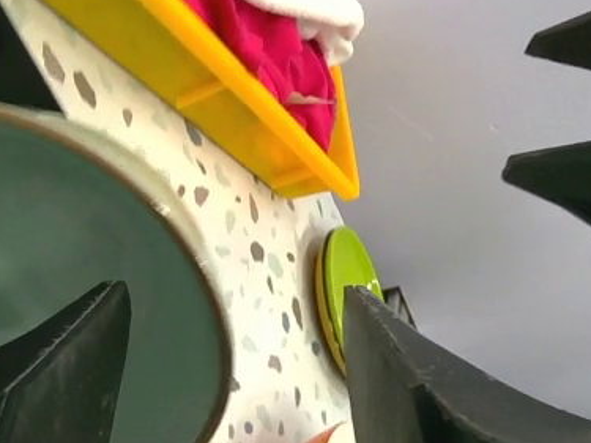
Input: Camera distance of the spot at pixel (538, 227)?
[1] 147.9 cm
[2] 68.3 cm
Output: 2
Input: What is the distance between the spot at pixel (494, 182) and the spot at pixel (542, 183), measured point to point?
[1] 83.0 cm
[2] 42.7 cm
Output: 2
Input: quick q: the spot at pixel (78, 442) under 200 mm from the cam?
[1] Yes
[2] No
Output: 1
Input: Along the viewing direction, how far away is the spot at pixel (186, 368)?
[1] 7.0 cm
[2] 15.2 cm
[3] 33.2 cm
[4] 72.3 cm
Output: 2
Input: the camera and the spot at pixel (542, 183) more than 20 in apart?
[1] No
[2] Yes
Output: 1
